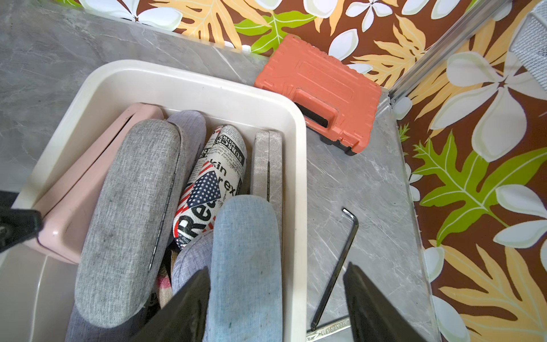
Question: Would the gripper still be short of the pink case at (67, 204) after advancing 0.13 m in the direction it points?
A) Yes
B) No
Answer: B)

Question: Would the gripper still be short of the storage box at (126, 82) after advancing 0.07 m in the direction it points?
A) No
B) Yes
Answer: B)

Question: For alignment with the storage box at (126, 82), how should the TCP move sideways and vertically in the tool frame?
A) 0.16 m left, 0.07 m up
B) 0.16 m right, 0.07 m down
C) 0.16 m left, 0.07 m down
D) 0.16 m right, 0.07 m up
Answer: A)

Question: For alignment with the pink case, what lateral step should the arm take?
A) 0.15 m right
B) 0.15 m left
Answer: B)

